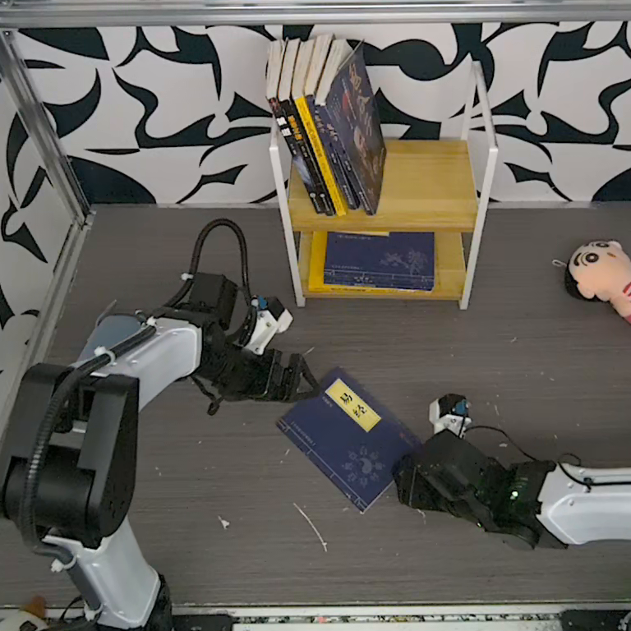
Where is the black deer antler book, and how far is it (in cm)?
(310, 161), 85.9 cm
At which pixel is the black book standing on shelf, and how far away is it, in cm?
(278, 107), 79.8 cm
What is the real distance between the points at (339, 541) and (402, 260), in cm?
45.0
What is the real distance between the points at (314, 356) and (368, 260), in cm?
18.7
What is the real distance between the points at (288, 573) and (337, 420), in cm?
22.2
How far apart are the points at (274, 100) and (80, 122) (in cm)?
52.8
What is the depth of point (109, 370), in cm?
53.6
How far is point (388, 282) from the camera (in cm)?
104.5
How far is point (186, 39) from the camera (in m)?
1.013
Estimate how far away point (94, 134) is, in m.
1.152
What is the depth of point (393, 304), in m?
1.081
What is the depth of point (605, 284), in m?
1.046
